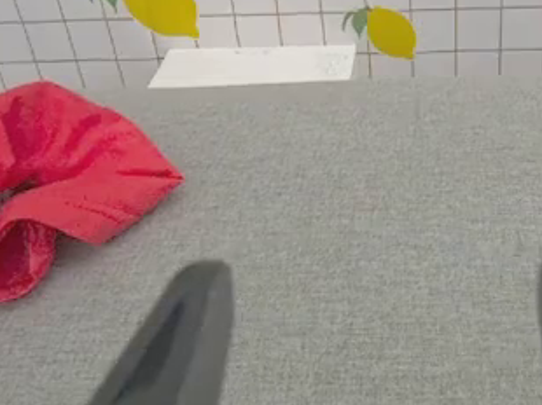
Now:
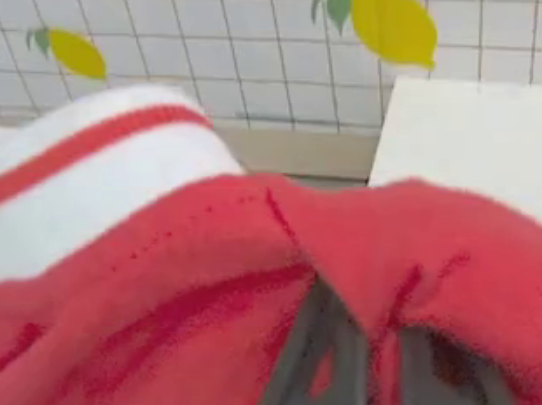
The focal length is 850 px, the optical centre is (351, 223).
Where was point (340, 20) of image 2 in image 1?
out of view
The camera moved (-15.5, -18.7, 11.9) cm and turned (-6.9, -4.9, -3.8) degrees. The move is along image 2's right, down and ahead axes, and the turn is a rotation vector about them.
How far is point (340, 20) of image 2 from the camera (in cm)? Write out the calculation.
Match in image 1: out of view, so can't triangulate
Depth by eye ≈ 81.3 cm
